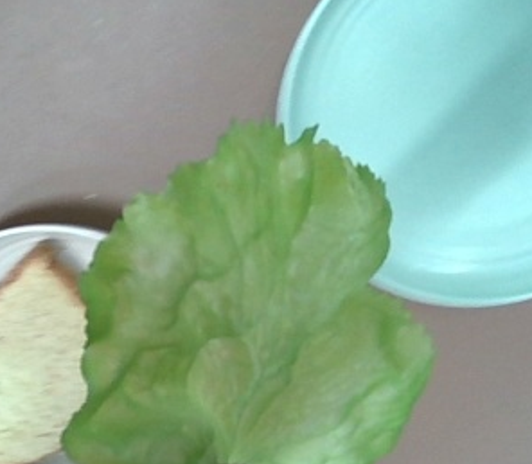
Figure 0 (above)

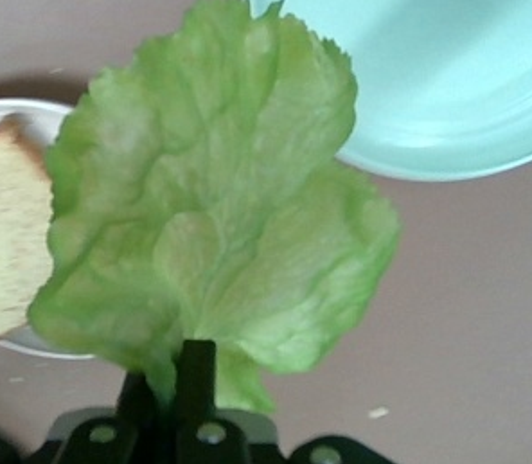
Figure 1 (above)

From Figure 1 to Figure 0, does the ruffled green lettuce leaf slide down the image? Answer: Yes
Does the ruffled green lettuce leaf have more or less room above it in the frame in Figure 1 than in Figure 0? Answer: Less
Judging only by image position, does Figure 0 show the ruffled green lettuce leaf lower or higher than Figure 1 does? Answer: Lower
